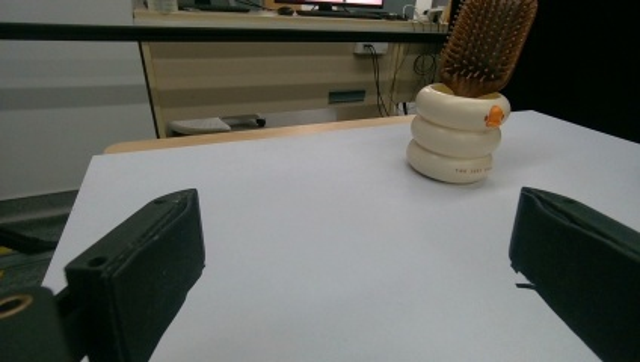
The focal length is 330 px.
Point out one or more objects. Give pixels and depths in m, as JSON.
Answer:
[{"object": "cup", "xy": [456, 131], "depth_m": 0.353}]

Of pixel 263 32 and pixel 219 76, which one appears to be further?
pixel 219 76

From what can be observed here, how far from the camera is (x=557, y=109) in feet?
3.460

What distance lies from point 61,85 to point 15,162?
1.094 feet

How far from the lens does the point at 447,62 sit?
384mm

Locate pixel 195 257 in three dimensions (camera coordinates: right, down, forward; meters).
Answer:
(-0.033, 0.020, 0.085)

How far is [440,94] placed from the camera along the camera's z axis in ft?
1.169

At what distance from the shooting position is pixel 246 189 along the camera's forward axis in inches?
13.77

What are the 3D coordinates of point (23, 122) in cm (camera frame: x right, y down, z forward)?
(-103.7, -20.4, 113.4)

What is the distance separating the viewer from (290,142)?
0.472m

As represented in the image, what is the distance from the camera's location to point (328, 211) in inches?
12.64

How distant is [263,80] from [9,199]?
1.082m

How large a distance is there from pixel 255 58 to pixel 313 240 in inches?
50.72

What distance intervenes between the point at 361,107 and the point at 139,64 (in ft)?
3.361

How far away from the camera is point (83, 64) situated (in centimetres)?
114.1

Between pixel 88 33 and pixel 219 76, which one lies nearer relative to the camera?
pixel 88 33

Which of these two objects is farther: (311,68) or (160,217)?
(311,68)

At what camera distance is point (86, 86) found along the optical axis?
1.172 meters
